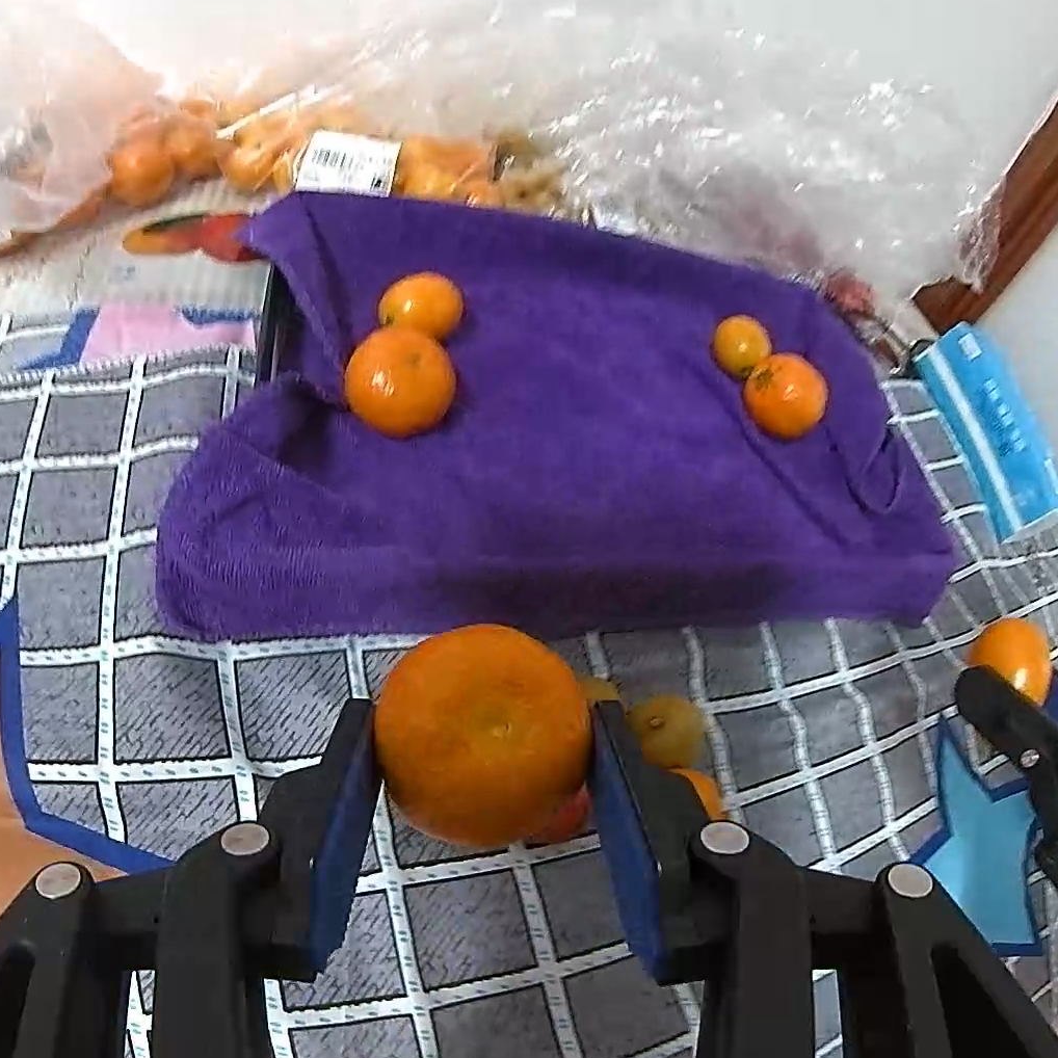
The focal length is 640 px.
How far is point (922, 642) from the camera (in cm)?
27.1
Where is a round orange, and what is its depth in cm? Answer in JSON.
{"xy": [483, 722], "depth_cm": 10.3}
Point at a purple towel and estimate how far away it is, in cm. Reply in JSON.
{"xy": [599, 478], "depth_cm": 26.0}
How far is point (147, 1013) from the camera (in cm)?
12.5
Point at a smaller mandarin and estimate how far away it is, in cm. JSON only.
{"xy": [738, 342], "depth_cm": 30.7}
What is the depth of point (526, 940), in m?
0.167
